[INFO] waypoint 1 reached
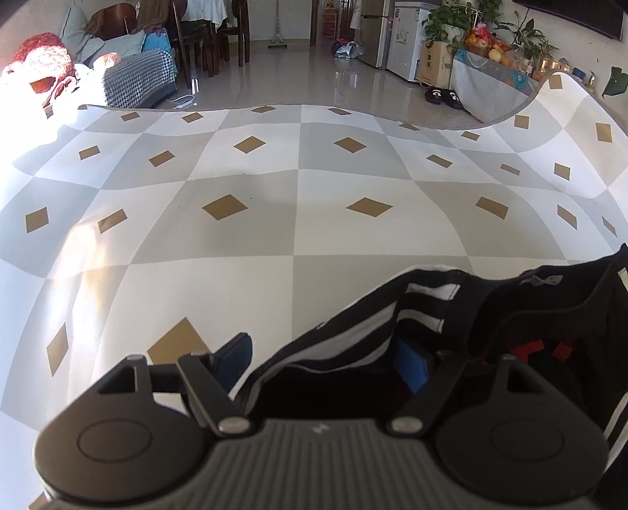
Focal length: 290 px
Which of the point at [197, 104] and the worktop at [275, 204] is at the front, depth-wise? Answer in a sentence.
That's the worktop at [275, 204].
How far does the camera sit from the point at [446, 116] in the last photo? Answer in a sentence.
I'd estimate 1.46 metres.
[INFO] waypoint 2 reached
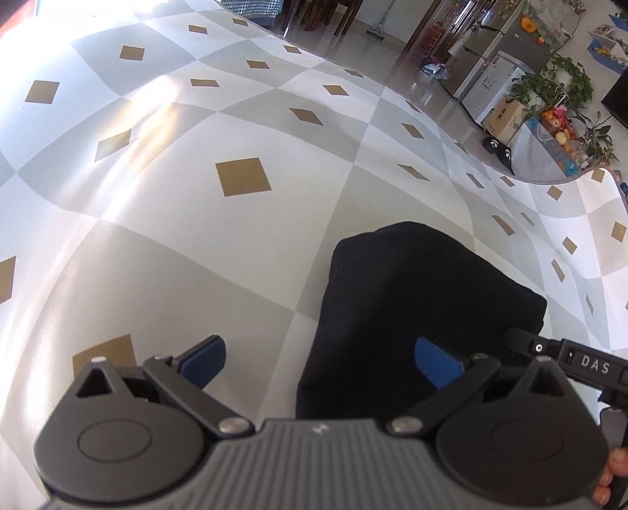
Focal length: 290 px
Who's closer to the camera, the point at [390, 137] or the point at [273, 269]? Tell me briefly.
the point at [273, 269]
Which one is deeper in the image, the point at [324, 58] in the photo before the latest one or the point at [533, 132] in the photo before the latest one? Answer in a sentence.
The point at [324, 58] in the photo before the latest one is the more distant one.
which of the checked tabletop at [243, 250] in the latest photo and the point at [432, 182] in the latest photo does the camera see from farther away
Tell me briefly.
The point at [432, 182] in the latest photo, by depth.
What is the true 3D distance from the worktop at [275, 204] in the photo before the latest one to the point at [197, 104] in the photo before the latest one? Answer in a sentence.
My estimate is 1.48 metres.
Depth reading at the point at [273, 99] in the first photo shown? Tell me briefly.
About 1.47 metres.
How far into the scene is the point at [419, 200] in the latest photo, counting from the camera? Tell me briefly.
Estimated at 0.32 metres.
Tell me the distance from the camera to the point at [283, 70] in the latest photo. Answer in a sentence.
The camera is 0.49 metres from the point at [283, 70] in the latest photo.
